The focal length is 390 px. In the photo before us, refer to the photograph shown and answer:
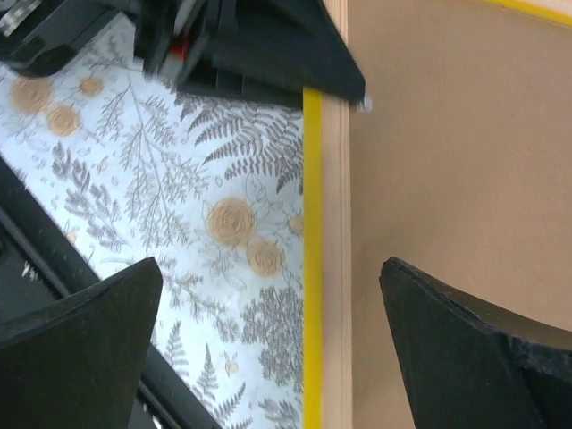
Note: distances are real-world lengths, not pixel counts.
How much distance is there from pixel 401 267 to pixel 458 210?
0.368ft

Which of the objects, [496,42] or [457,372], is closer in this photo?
[457,372]

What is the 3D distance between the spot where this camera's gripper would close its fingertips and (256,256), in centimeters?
16.8

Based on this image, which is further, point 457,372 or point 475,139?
point 475,139

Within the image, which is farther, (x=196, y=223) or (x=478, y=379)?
(x=196, y=223)

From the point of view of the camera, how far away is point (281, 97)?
194 millimetres

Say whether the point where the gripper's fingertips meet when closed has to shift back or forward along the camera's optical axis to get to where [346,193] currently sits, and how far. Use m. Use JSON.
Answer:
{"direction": "forward", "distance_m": 0.025}

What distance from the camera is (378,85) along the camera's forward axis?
0.211 meters

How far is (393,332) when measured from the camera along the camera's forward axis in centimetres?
13.5

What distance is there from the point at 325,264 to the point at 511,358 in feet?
0.325

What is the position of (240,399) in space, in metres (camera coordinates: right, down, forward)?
(-0.036, 0.148, 0.303)

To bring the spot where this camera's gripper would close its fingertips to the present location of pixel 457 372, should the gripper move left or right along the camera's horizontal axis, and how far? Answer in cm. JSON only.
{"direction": "right", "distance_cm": 4.5}

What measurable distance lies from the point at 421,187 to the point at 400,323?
0.351ft

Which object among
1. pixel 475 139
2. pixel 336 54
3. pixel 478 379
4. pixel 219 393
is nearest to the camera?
pixel 478 379

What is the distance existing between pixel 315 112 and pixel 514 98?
0.149 m

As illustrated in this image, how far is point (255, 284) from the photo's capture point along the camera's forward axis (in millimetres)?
313

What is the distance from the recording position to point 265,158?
0.324m

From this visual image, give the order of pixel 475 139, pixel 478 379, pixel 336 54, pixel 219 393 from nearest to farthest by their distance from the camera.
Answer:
pixel 478 379, pixel 336 54, pixel 475 139, pixel 219 393

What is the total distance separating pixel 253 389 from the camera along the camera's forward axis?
11.98 inches

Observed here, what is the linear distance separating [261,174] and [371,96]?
0.135 m

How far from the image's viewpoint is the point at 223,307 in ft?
1.022

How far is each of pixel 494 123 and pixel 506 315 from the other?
184mm

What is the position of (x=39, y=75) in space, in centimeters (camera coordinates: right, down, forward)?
(-20.6, -11.6, 31.4)

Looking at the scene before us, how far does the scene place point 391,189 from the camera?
0.678 feet

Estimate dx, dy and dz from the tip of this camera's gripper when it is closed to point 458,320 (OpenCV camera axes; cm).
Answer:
(4.5, 0.4, -6.1)

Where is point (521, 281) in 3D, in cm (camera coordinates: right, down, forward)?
(13.9, 4.0, 23.2)

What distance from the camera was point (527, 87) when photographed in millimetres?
251
